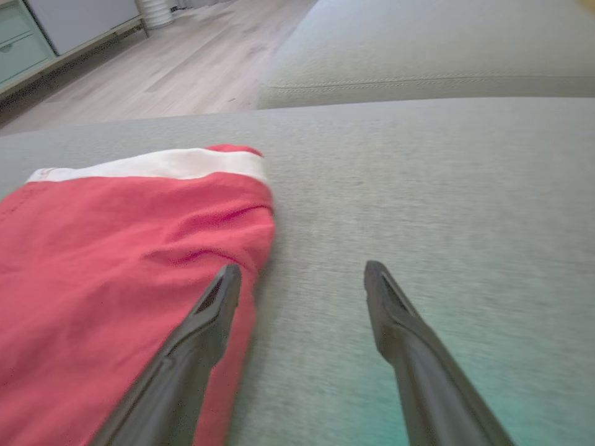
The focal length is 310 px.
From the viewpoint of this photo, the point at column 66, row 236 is 15 centimetres away.
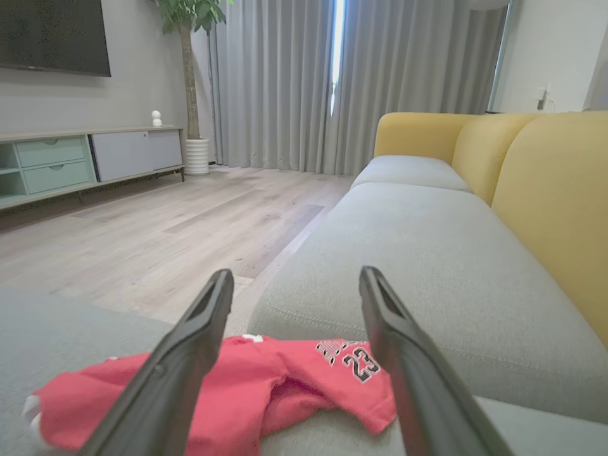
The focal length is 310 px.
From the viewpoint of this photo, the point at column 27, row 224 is 174 centimetres away.
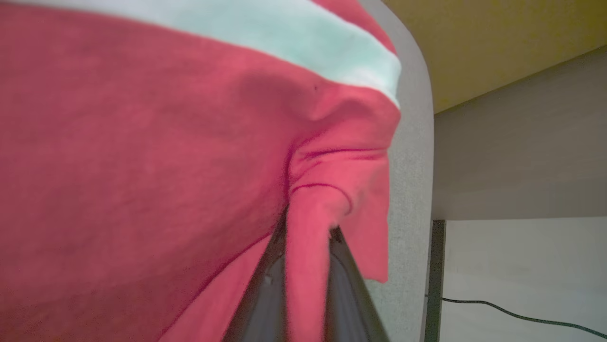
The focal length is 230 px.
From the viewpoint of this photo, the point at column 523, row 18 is 30 centimetres away.
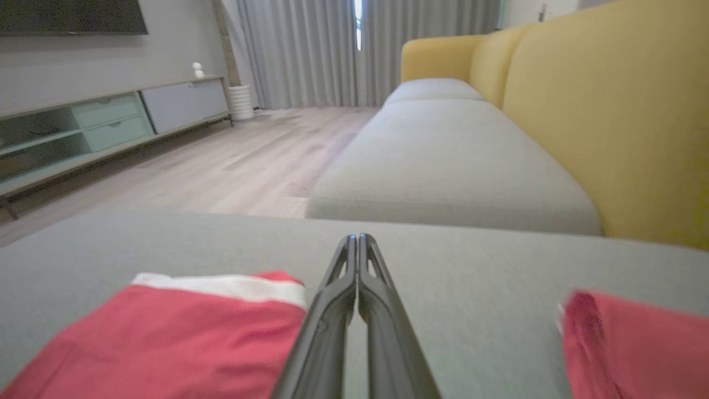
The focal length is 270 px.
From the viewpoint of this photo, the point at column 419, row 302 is 24 centimetres away.
